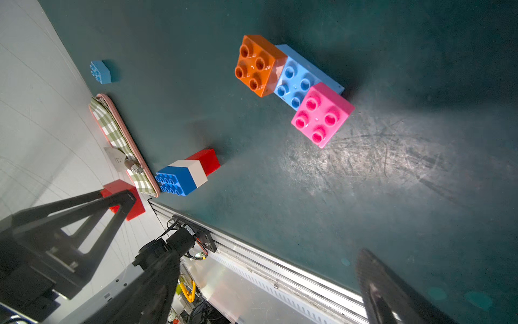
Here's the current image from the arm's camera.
Answer farther or closer: relative to the camera, which way must the pink brick near x=324, y=110 move to reach the red lego brick near x=207, y=158? -> farther
Quick check: is the red lego brick near x=207, y=158 to the right of the end effector? Yes or no? -> No
In the camera view, which horizontal direction from the gripper is the pink brick near x=324, y=110 in? -> right
Toward the orange brick near x=261, y=61 in the image: is the red lego brick near x=207, y=158 moved up or down? -> up
When the pink brick near x=324, y=110 is moved to the orange brick near x=261, y=61, is the motion up or down in the image? -> up
If the robot picked up the orange brick near x=261, y=61 and set it down at the red lego brick near x=207, y=158, would the object move farther from the camera or closer to the camera? -> farther
